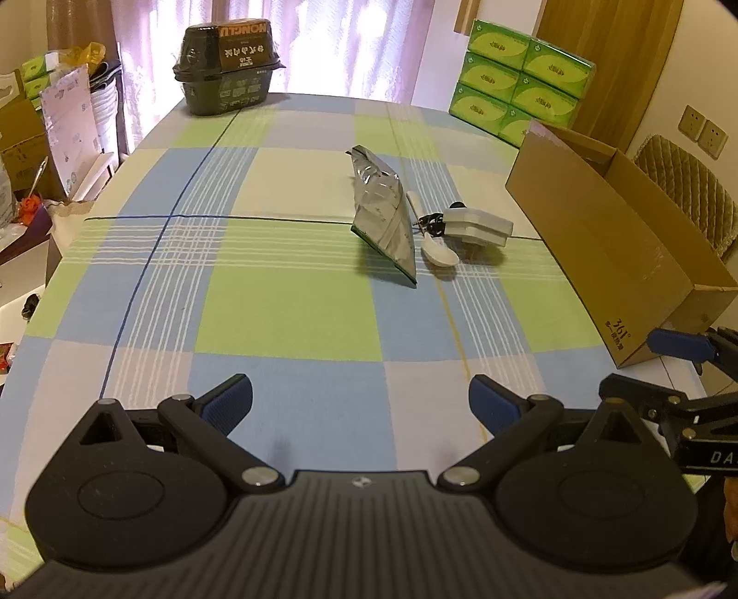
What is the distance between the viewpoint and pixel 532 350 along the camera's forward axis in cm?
29.0

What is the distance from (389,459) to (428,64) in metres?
1.504

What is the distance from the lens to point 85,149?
86.1cm

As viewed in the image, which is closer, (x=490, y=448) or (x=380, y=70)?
(x=490, y=448)

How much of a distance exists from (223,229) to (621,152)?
62.6cm

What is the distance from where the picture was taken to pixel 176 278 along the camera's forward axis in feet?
0.923

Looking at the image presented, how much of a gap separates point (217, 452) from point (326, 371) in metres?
0.182

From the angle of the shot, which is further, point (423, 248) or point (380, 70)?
point (380, 70)

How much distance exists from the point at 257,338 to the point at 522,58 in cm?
69.3

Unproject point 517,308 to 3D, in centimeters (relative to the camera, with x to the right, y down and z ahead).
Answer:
(15.8, 1.3, 32.5)

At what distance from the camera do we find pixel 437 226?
14.85 inches

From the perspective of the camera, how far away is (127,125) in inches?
47.59

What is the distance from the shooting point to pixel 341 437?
216 millimetres

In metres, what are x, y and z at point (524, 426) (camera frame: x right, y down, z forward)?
(0.042, 0.034, 0.078)

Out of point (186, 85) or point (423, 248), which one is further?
point (186, 85)

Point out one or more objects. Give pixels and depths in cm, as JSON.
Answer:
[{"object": "dark lidded container", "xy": [229, 63], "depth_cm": 44.8}, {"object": "open cardboard box", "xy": [614, 240], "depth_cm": 29.0}, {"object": "white spoon", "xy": [437, 251], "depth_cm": 34.3}, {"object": "silver foil pouch", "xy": [384, 216], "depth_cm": 30.6}, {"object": "white charger", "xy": [477, 225], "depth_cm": 32.5}]

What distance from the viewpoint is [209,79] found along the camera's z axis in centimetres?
44.8

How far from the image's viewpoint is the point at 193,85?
45.3cm
